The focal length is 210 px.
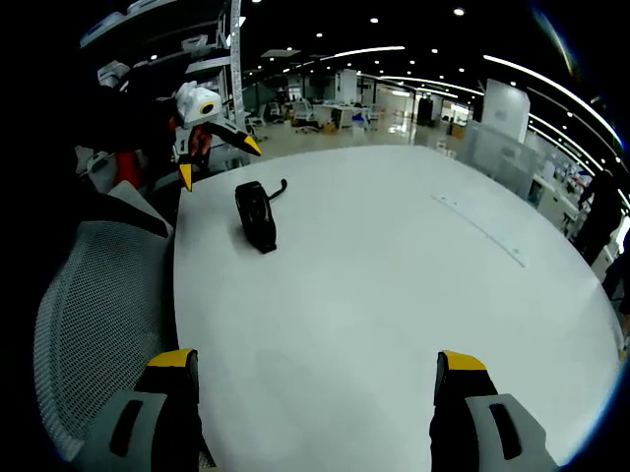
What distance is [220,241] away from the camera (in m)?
0.33

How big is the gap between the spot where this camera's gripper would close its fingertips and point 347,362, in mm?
85

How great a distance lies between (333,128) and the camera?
3.93 meters

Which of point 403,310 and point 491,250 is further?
point 491,250

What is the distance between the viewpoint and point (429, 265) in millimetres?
282

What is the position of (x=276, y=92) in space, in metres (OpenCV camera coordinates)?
(-1.101, -4.240, 4.360)

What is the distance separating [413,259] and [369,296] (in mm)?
103

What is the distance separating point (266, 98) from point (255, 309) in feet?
19.47

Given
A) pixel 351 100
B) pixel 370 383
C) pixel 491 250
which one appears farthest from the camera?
pixel 351 100

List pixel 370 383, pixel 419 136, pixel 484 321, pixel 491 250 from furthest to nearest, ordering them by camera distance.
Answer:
pixel 419 136 → pixel 491 250 → pixel 484 321 → pixel 370 383

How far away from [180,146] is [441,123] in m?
6.46

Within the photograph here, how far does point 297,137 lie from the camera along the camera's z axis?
3.73m

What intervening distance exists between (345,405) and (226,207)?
404 mm

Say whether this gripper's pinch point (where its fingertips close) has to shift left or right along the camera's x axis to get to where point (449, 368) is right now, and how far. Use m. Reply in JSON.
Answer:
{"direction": "right", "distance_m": 0.060}

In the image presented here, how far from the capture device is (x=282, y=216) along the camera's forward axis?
0.37 metres

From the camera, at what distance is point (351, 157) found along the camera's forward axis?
0.62 meters

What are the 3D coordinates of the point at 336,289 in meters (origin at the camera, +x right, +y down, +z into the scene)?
(0.024, 0.049, 0.256)

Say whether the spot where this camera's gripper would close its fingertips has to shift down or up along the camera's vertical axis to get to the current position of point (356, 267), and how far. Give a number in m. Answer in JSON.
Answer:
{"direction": "up", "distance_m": 0.038}

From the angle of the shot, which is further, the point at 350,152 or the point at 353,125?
the point at 353,125

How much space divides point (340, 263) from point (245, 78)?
5.87m

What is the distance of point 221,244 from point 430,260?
335mm

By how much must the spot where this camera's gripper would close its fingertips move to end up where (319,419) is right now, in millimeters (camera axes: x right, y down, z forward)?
(-2, 92, 19)

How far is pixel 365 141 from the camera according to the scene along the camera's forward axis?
3557 millimetres

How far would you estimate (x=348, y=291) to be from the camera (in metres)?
0.25

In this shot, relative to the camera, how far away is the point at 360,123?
164.27 inches

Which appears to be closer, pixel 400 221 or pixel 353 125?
pixel 400 221

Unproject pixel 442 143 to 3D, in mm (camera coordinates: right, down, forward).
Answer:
(2919, -2508, 3753)
